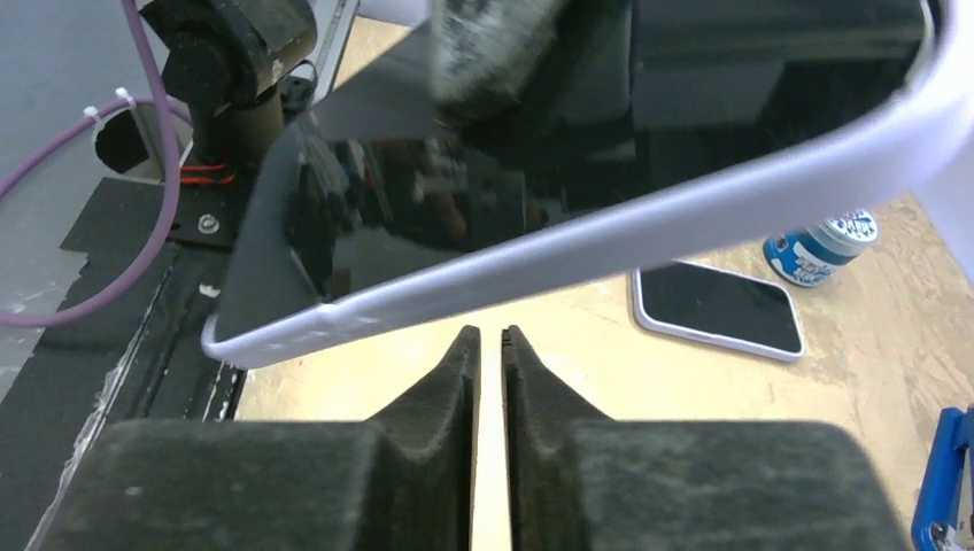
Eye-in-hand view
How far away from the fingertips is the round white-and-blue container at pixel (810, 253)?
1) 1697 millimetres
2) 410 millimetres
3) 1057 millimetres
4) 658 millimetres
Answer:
2
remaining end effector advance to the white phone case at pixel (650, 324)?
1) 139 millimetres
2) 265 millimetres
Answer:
1
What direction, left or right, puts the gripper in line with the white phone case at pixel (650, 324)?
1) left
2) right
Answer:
2
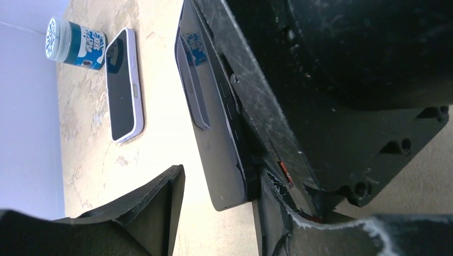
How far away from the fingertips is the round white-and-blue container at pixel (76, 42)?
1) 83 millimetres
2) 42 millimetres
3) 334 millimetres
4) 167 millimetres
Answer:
3
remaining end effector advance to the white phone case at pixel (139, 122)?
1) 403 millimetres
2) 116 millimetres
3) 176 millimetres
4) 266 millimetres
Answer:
2
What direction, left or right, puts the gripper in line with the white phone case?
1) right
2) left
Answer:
2
